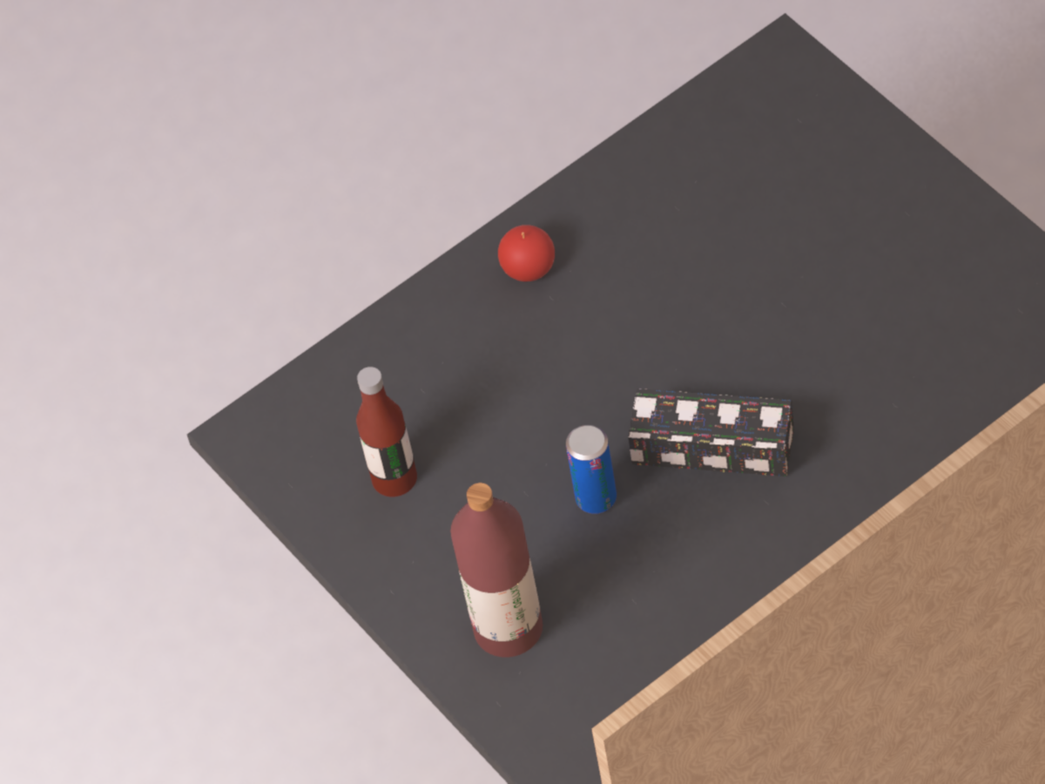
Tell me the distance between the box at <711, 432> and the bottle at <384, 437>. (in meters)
Close to 0.42 m.

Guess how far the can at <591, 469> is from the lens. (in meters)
Maybe 4.58 m.

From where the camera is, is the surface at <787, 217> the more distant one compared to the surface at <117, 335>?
no

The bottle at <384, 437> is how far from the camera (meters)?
It's about 4.60 m away.

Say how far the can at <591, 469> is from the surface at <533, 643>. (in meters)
About 0.23 m, straight-line.

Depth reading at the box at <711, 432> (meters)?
Approximately 4.64 m.

